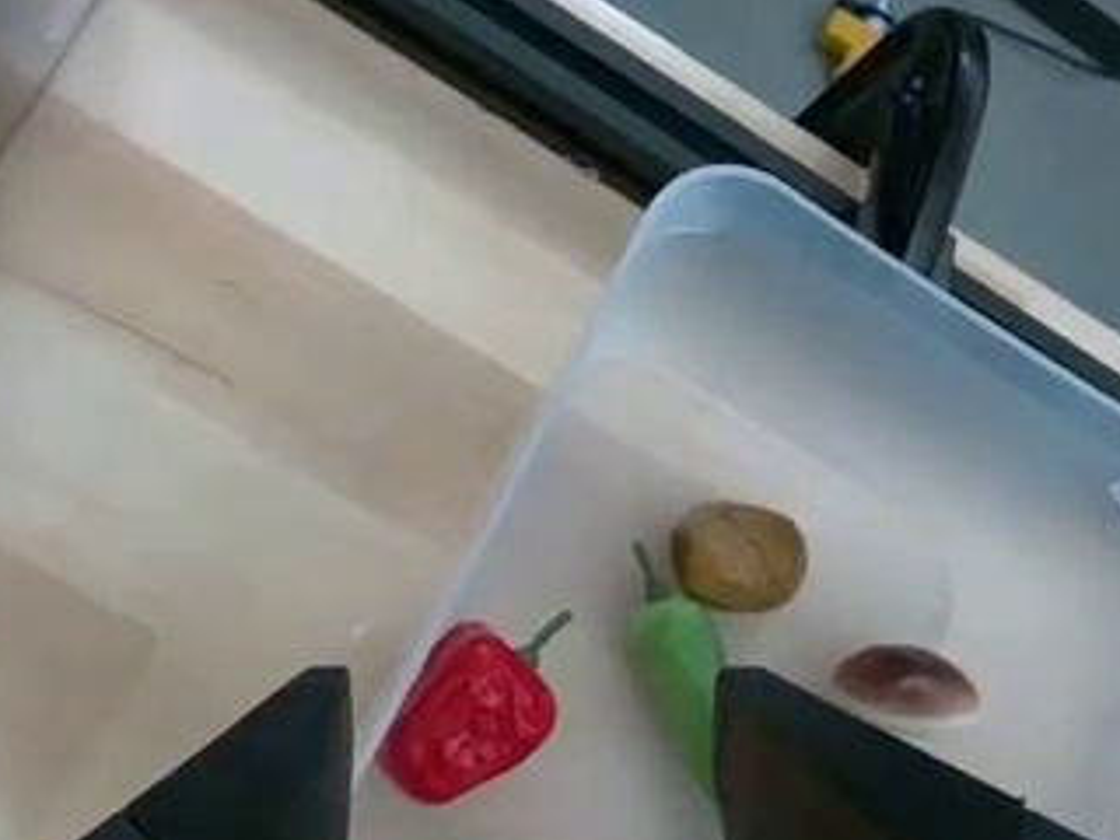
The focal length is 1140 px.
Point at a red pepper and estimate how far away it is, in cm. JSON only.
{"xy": [477, 715], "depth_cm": 21.6}
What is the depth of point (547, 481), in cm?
25.0
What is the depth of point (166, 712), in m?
0.226
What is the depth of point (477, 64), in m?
0.252
